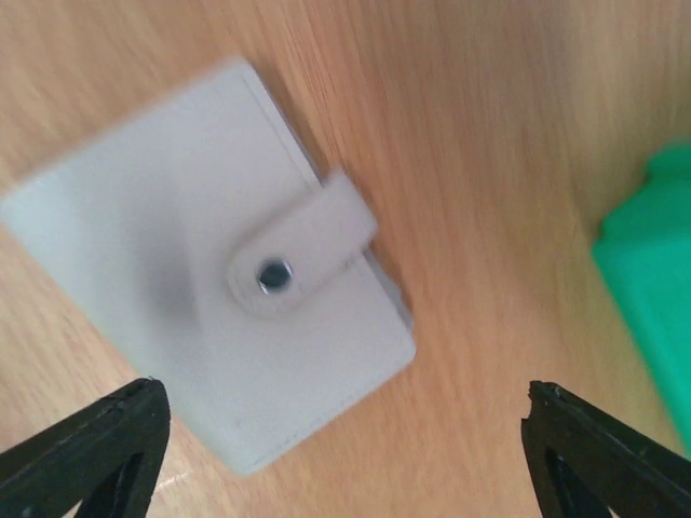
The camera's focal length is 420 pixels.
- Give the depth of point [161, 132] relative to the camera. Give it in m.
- It's 0.107m away.
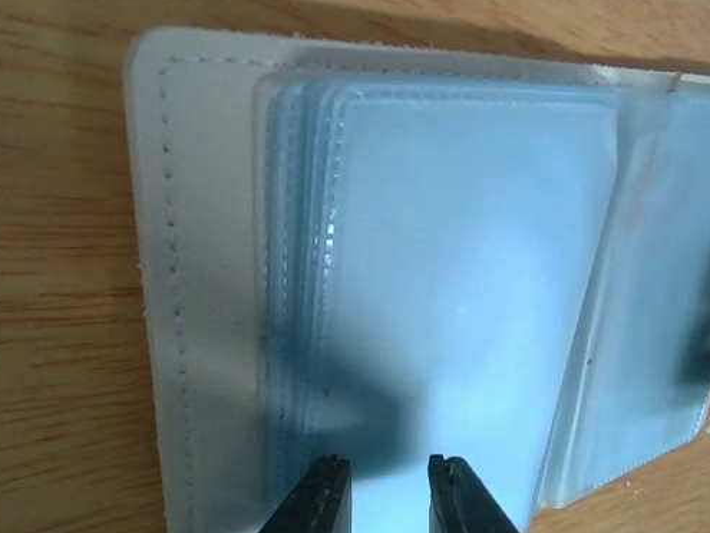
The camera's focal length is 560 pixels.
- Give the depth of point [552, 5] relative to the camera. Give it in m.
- It's 0.094m away.
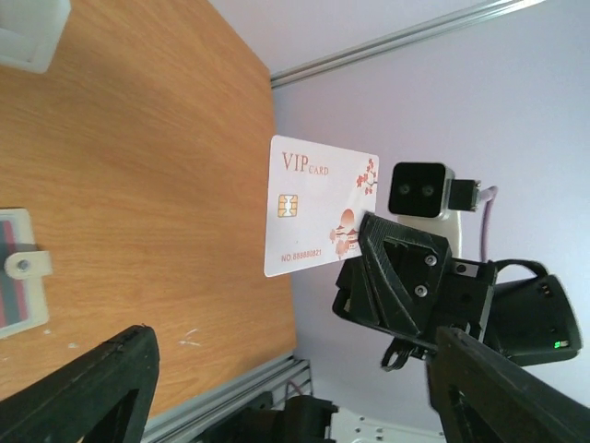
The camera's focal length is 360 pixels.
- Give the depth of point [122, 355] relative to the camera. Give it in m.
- It's 0.083m away.
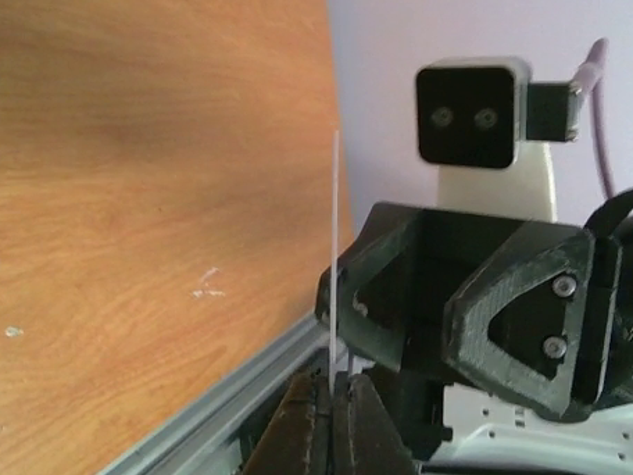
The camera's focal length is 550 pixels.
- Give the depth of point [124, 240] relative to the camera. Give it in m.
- It's 0.348m away.
